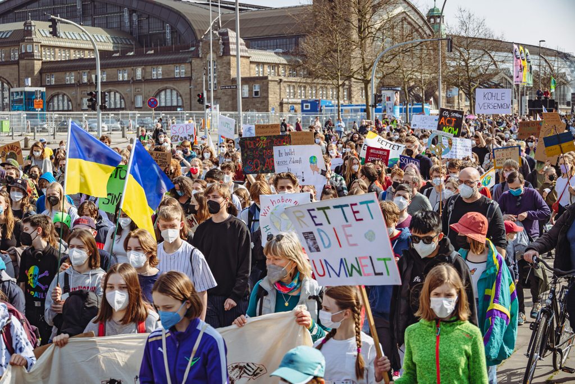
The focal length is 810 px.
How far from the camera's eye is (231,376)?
231 inches

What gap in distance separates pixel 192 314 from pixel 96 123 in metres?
45.6

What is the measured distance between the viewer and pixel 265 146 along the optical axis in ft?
42.1

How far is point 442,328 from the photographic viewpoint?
4453 mm

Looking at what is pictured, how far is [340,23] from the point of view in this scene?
44219mm

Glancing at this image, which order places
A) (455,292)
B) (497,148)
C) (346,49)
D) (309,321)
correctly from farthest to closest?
(346,49) → (497,148) → (309,321) → (455,292)

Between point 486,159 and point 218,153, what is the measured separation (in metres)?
6.28

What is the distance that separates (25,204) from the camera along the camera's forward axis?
417 inches

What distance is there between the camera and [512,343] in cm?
573

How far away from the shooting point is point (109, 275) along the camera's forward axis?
517 cm

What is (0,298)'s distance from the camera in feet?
18.3

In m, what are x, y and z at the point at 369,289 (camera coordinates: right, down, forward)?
(0.62, 0.74, 6.17)

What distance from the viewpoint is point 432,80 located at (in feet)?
196

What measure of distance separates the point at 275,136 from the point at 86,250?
7205 mm

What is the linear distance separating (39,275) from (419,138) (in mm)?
18797

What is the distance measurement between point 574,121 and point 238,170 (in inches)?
1369

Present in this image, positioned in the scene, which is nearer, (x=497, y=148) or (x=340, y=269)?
(x=340, y=269)

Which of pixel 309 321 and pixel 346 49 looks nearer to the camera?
pixel 309 321

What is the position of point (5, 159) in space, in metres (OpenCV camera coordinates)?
(-5.96, -0.69, 17.17)

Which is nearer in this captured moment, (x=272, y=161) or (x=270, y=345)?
(x=270, y=345)

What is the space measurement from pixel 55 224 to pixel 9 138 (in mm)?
35889

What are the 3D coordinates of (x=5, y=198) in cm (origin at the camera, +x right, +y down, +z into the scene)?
(-323, 7, 931)

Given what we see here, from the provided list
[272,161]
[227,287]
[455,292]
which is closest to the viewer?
[455,292]
